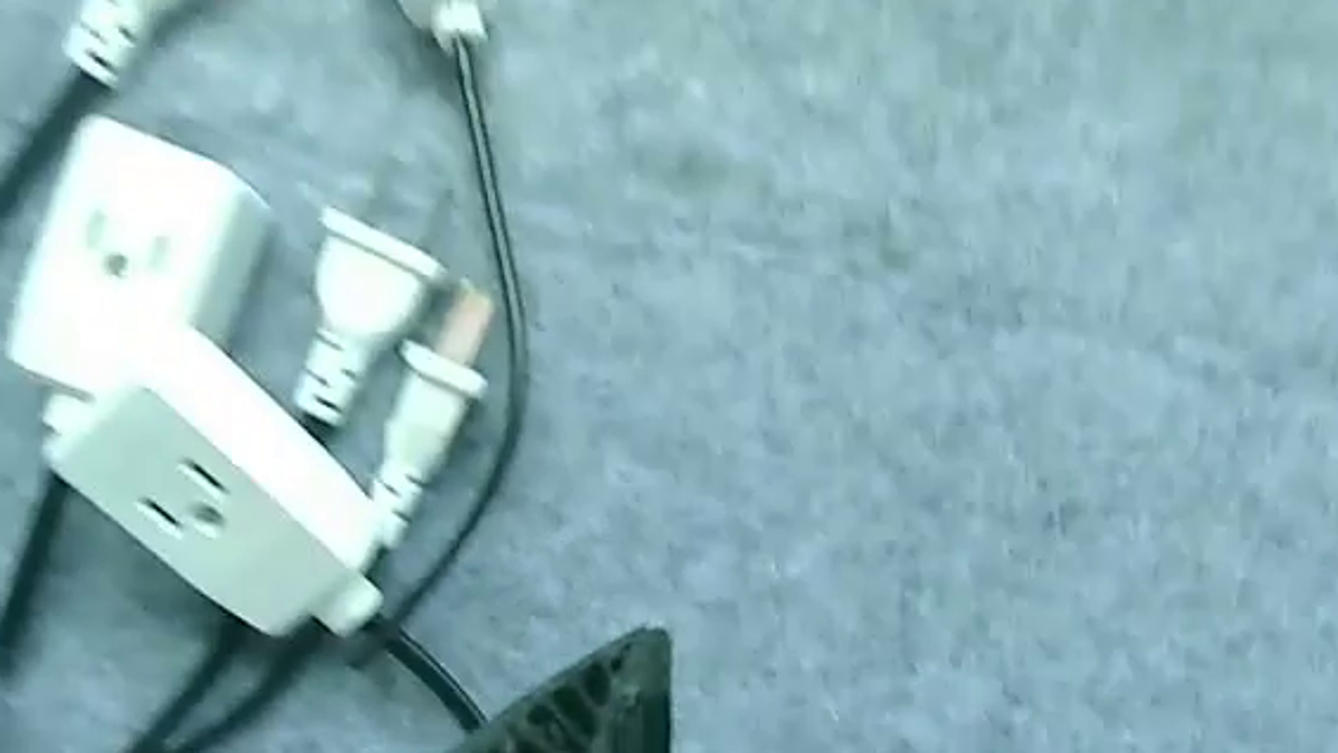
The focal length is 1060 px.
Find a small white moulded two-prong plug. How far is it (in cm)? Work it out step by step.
Position in the image: (444, 382)
Edges: (411, 517), (462, 288)
Size in pixels = sqrt((462 - 411)**2 + (517 - 288)**2) = 235 px
Actual size ~ 4.9 cm
Depth = focal length * actual size / size in pixels = 1060 * 4.9 / 235 = 22.1 cm
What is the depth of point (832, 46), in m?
0.243
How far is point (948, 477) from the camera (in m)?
0.237
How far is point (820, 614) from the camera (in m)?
0.231
